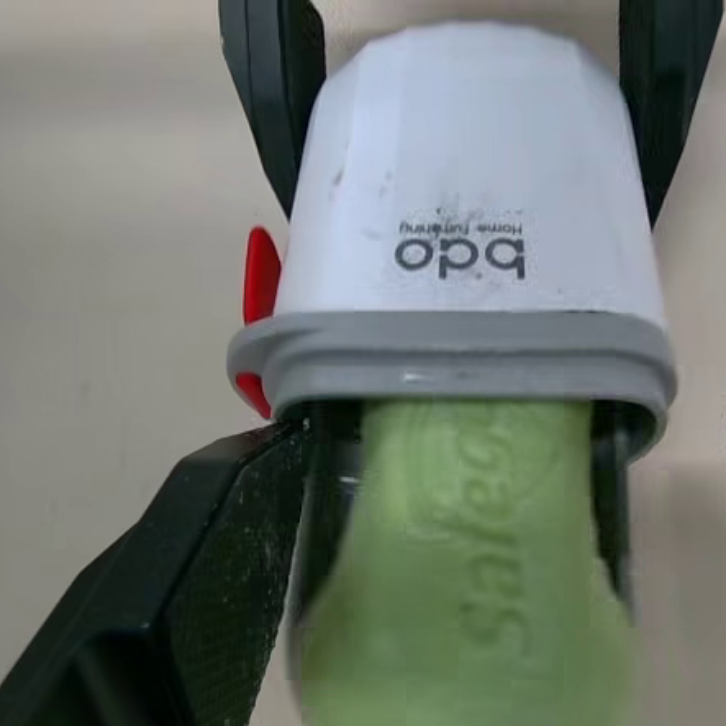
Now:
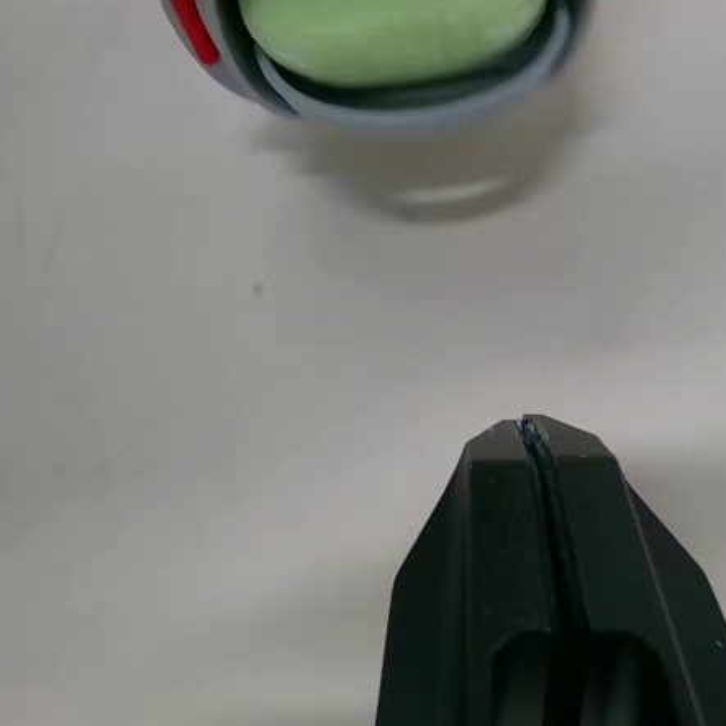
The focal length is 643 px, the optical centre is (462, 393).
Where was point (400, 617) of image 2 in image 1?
on the gripper
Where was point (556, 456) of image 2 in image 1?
on the gripper
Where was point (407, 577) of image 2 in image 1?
on the gripper
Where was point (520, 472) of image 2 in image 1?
on the gripper
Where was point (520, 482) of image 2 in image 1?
on the gripper
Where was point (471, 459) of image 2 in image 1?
on the gripper
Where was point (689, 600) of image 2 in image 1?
on the gripper
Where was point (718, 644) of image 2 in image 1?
on the gripper
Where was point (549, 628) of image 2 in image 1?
on the gripper
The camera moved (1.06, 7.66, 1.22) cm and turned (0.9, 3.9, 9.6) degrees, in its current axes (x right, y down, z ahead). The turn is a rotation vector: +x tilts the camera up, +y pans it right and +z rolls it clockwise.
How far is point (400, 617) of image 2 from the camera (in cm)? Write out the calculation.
Match in image 1: it moves with the camera, so can't triangulate
Depth by eye ≈ 6.5 cm
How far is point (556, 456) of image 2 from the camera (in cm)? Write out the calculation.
Match in image 1: it moves with the camera, so can't triangulate
Depth by eye ≈ 7.3 cm
